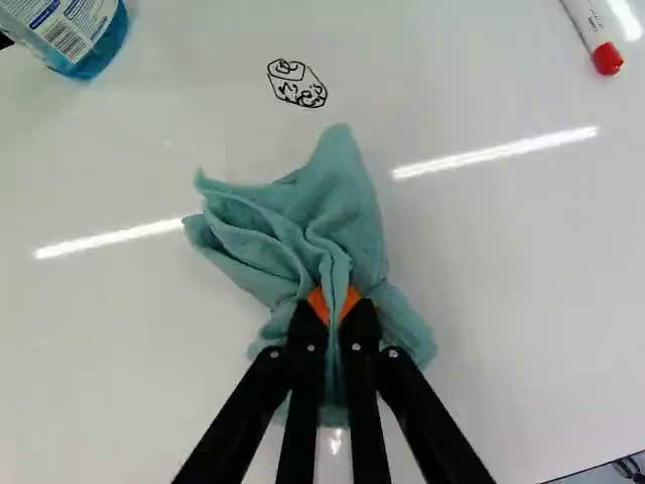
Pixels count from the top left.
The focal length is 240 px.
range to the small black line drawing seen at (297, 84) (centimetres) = 25
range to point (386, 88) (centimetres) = 24
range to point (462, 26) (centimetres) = 25
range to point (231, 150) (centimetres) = 24
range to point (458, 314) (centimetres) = 21
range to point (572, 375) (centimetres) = 19
